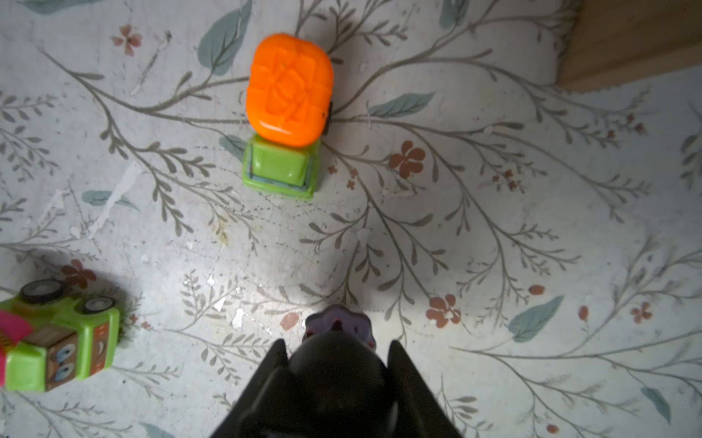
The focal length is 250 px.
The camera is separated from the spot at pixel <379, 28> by 10.2 cm.
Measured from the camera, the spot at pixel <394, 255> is 12.1 cm away.
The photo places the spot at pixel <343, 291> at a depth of 12.4 cm.
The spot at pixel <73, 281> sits 11.7 cm from the camera.
